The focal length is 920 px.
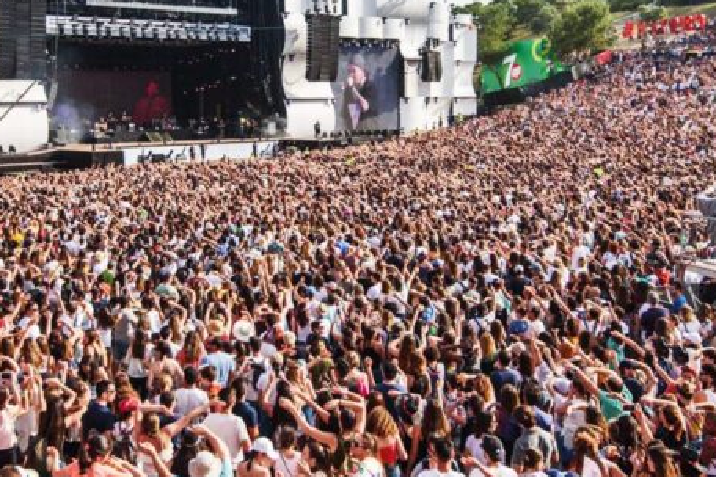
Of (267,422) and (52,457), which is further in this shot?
(267,422)

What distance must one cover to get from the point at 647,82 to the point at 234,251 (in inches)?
1300

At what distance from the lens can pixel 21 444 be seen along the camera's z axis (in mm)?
6261

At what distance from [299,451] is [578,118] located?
31.3 m

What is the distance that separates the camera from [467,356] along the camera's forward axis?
7.61m

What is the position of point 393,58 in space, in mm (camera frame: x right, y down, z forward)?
(1640, -8575, 43771)

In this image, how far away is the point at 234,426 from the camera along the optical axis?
5.71 meters

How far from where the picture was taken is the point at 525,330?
835 centimetres

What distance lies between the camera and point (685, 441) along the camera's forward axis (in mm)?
5718

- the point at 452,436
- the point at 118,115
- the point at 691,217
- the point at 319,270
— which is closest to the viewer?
the point at 452,436

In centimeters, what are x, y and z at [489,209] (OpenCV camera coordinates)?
(233, -56, 1708)

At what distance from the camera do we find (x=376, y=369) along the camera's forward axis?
7237mm

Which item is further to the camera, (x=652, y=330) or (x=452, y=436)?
(x=652, y=330)

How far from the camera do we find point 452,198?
18.6m

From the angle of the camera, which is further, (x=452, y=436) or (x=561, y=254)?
(x=561, y=254)

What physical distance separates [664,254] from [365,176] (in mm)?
11651

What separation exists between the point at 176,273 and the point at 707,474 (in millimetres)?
7815

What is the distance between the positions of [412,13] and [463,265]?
3459 cm

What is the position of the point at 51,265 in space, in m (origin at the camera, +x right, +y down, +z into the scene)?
(-4.05, 0.37, 11.93)

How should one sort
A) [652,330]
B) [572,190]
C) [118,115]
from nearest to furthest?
[652,330]
[572,190]
[118,115]

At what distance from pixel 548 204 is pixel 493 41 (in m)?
55.5

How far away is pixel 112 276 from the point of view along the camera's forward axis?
461 inches

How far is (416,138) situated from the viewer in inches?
1367
